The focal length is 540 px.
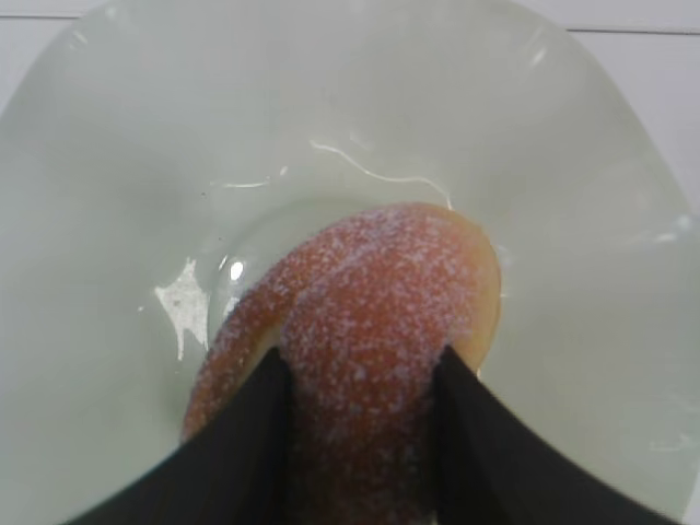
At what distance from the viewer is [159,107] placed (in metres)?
0.160

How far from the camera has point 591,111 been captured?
16.1 cm

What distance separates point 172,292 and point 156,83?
69 millimetres

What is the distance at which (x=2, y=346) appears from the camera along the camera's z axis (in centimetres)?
14.5

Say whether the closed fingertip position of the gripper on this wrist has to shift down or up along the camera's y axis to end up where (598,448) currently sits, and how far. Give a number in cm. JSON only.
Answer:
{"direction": "down", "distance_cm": 3.1}

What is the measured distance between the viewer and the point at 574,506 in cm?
6.4

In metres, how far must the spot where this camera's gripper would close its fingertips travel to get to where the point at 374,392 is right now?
0.030

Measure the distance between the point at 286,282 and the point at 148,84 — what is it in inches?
2.95

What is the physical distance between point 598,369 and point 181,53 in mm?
160

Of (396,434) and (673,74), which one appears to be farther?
(673,74)

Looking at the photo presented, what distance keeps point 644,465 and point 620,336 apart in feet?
0.124

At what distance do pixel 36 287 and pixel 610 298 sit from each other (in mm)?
172

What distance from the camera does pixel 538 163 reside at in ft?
0.582

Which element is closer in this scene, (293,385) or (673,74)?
(293,385)

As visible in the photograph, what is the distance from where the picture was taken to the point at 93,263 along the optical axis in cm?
16.2

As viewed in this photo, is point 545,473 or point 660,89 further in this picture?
point 660,89

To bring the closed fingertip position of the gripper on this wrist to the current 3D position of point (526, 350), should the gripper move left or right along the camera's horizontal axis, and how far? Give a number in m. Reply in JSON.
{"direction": "right", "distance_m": 0.060}

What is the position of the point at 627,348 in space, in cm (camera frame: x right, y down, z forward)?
(8.6, 3.2, 16.8)

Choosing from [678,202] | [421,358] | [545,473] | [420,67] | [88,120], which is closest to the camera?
[545,473]

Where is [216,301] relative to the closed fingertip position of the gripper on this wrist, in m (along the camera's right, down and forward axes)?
(-0.050, -0.012, 0.070)

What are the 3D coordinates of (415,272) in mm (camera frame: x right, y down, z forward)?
(12, 5, 103)

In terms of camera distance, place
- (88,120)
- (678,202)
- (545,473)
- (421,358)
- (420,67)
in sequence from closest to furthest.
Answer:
(545,473) < (421,358) < (88,120) < (420,67) < (678,202)

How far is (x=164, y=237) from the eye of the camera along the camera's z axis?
181 mm

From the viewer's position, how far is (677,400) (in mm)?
158

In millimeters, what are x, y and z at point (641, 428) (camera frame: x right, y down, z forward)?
(87, 55, 162)

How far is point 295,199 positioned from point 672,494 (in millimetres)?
148

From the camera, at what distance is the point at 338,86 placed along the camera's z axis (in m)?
0.177
